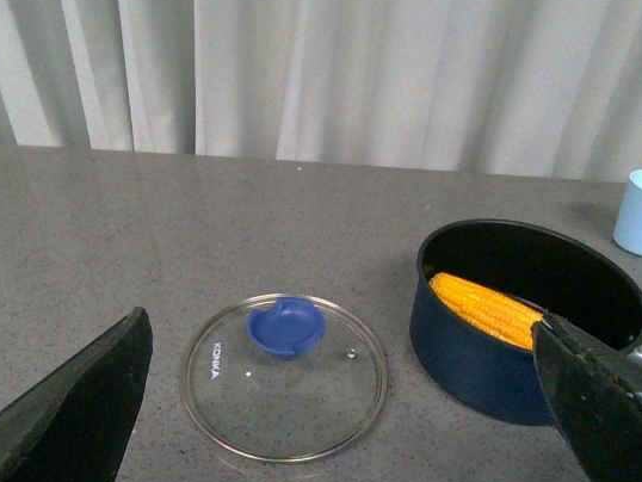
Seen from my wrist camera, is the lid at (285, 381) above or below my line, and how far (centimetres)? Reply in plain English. 23 cm down in the tool frame.
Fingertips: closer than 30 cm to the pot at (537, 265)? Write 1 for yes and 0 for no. 0
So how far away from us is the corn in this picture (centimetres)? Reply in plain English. That's 37 cm.
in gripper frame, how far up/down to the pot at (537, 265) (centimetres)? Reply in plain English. You'd move 18 cm down.
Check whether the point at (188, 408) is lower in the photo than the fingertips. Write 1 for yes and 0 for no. 1.
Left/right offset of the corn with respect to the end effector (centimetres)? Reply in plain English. Probably 15 cm right.
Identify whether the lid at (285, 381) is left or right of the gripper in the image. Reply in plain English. Left, I think.
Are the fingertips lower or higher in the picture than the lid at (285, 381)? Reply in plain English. In the picture, the fingertips appear higher than the lid at (285, 381).
